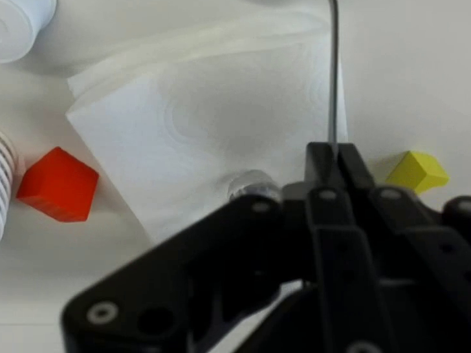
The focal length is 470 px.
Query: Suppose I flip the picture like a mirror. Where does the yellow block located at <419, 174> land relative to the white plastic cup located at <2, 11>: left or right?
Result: left
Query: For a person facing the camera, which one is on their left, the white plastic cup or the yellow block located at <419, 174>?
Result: the yellow block
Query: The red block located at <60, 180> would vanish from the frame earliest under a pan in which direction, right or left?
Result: right
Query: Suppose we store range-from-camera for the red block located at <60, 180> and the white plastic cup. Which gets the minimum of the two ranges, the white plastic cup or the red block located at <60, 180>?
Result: the white plastic cup
